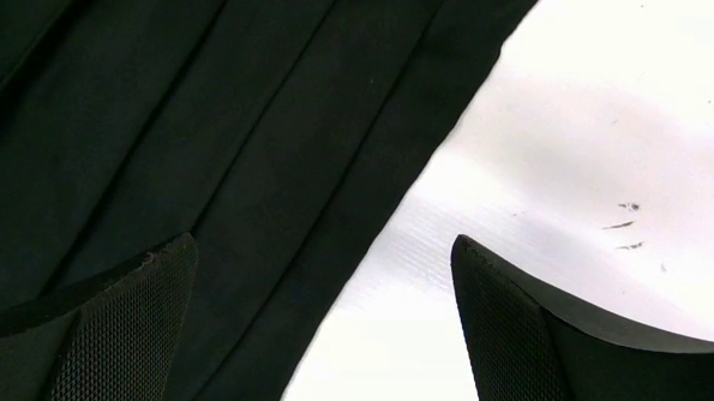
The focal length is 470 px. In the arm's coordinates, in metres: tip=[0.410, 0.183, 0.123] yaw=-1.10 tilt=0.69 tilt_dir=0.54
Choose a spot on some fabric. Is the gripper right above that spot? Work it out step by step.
Fabric: pixel (249, 70)
Spot straight below the gripper: (341, 186)
Offset right in the image ≈ -0.046 m
Offset up in the image ≈ 0.059 m
Image right, in the arm's axes = (cos(yaw), sin(yaw)) = (cos(-1.10), sin(-1.10)) = (0.454, -0.891)
Image up, in the arm's axes = (-sin(yaw), cos(yaw)) = (0.891, 0.454)
Move = offset right * image right + offset up * image up = -0.046 * (0.454, -0.891) + 0.059 * (0.891, 0.454) = (0.032, 0.068) m
Goal = tip + move = (0.410, 0.183) + (0.032, 0.068) = (0.442, 0.251) m
Distance to move = sqrt(0.032^2 + 0.068^2) = 0.075 m
Lined up (within 0.02 m)? 0.075 >= 0.02, so no
